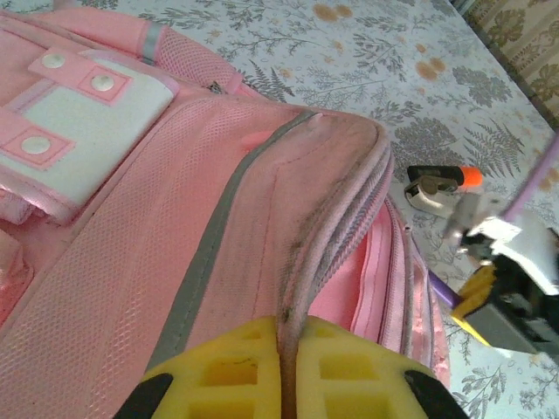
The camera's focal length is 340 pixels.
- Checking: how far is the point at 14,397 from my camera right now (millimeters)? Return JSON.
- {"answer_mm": 158}
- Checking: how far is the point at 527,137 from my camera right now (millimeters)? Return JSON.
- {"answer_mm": 549}
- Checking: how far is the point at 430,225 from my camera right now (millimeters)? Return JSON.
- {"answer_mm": 391}
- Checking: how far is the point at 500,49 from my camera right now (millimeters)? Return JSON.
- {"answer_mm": 686}
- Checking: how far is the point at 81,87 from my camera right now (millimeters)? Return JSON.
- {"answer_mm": 241}
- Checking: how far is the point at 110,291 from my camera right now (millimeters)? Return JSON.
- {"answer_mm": 195}
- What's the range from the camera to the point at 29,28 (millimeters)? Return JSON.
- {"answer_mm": 250}
